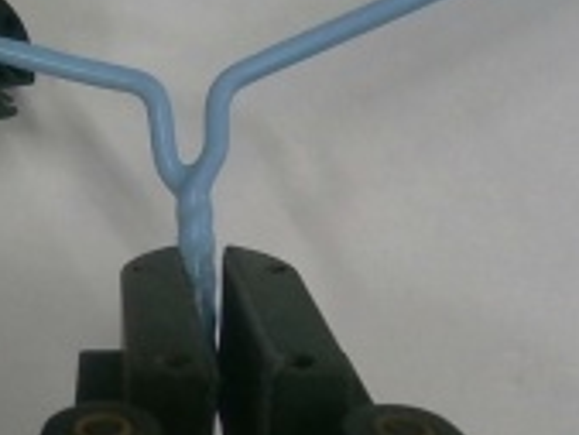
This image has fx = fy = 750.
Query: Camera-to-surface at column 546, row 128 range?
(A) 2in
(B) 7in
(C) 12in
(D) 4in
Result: B
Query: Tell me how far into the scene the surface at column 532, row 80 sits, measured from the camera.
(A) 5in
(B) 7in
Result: B
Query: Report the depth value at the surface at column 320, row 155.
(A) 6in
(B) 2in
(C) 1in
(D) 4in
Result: A
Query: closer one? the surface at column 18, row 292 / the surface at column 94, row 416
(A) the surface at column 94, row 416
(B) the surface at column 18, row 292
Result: A
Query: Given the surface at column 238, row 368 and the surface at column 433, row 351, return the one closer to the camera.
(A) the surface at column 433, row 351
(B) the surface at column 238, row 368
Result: B
